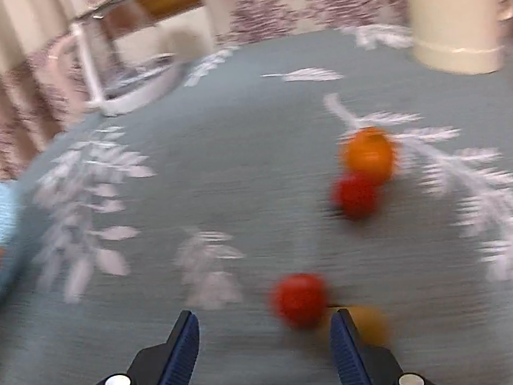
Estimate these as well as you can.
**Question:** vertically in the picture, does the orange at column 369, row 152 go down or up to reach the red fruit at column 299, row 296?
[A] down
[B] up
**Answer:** A

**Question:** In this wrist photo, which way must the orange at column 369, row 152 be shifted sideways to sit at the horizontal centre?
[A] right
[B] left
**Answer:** B

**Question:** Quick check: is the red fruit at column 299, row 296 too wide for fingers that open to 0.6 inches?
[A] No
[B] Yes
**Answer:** B

